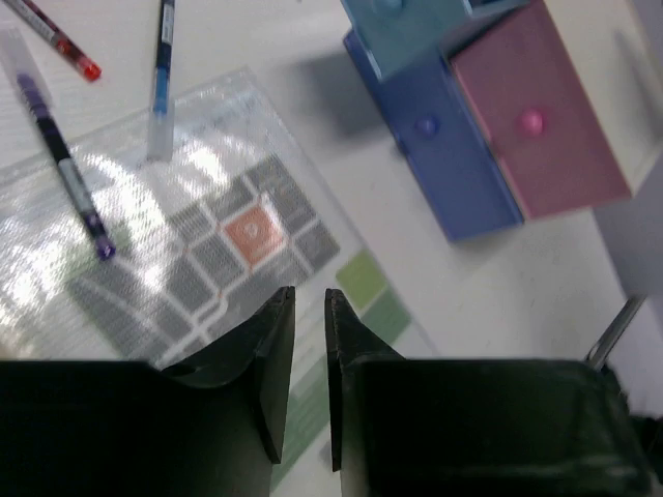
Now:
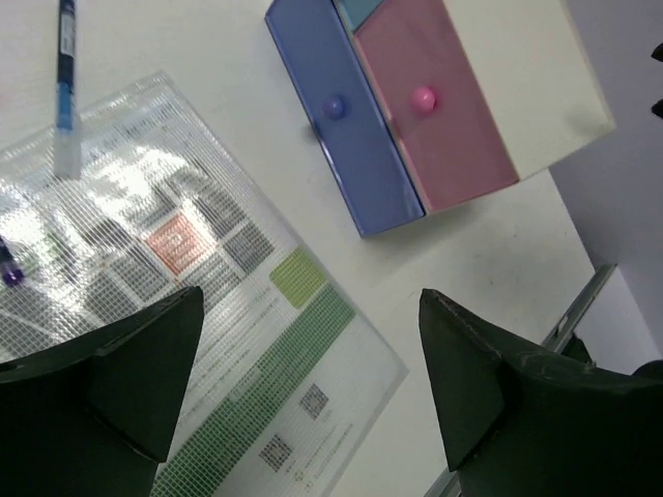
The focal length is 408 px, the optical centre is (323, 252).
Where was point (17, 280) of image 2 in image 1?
[108, 255]
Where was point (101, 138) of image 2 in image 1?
[190, 125]
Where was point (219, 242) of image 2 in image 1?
[290, 238]
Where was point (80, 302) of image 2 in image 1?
[162, 283]
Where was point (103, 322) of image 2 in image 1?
[181, 305]
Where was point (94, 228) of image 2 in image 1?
[180, 211]
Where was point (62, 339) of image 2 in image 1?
[144, 318]
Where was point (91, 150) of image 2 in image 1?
[181, 136]
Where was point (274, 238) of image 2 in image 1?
[339, 239]
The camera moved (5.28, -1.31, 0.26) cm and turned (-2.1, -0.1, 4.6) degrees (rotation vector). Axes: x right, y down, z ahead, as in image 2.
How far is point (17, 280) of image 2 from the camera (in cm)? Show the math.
Same point in image 1: (108, 255)
Lens distortion: small
Corrected for the turn = (108, 255) rotated by (2.1, 0.1, -4.6) degrees = (109, 257)
Disparity in x = 109 − 17 = 92 px
Pixels from centre = 109 − 323 = -214 px
Depth = (focal length × move right − pixels from centre × move ahead) ÷ disparity = (408 × 5.28 − (-214) × 0.26) ÷ 92 = (2154.24 − (-55.64)) ÷ 92 = 2209.88 ÷ 92 = 24.0 cm
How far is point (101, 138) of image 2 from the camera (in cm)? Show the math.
Same point in image 1: (190, 125)
Lens distortion: small
Corrected for the turn = (190, 125) rotated by (2.1, 0.1, -4.6) degrees = (179, 120)
Disparity in x = 179 − 101 = 78 px
Pixels from centre = 179 − 323 = -144 px
Depth = (focal length × move right − pixels from centre × move ahead) ÷ disparity = (408 × 5.28 − (-144) × 0.26) ÷ 78 = (2154.24 − (-37.44)) ÷ 78 = 2191.68 ÷ 78 = 28.1 cm
